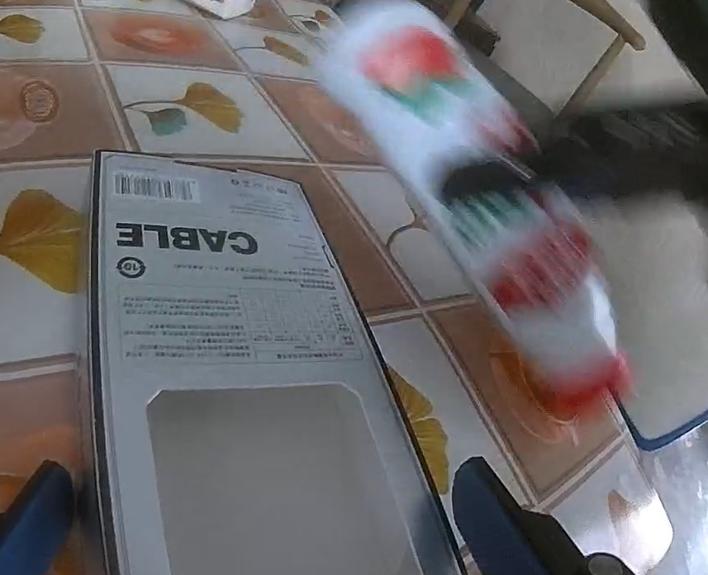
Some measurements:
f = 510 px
Question: If you measured straight from the surface at (389, 284) to the surface at (644, 484) with a ruler, what would you get (cm)? Answer in a sentence.
Answer: It's about 17.6 centimeters.

Question: If you measured straight from the surface at (630, 277) to the surface at (323, 469) with a ruler, what would you get (cm)? Answer in a sentence.
Answer: It's about 132.1 centimeters.

Question: If you measured straight from the surface at (2, 134) to the surface at (655, 375) with a ruler, what would you get (cm)? Answer in a sentence.
Answer: It's about 137.7 centimeters.

